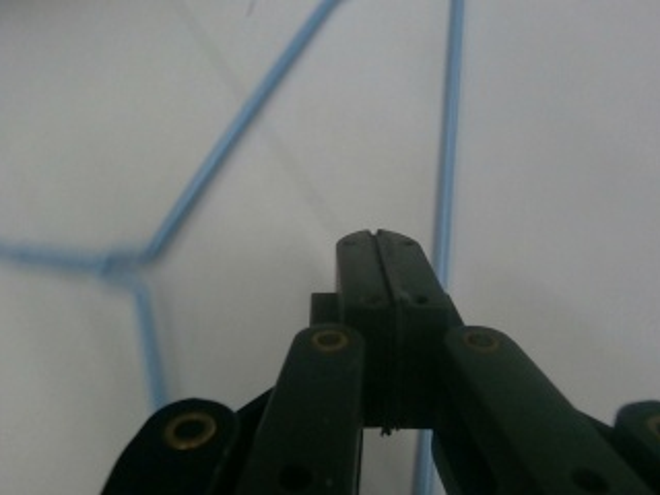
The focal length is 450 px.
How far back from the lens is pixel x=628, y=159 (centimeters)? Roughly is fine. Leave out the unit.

15

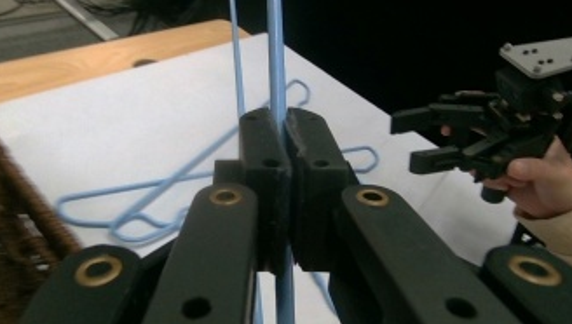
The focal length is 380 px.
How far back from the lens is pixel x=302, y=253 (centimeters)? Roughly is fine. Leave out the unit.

9

